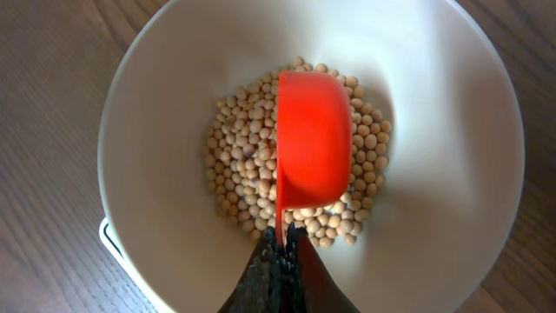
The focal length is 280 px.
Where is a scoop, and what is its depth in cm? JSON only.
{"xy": [314, 118], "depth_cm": 9.7}
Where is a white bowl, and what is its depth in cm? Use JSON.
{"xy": [412, 46], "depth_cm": 13.1}
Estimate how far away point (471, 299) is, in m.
0.185
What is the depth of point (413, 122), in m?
0.153
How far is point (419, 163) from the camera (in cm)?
14.9
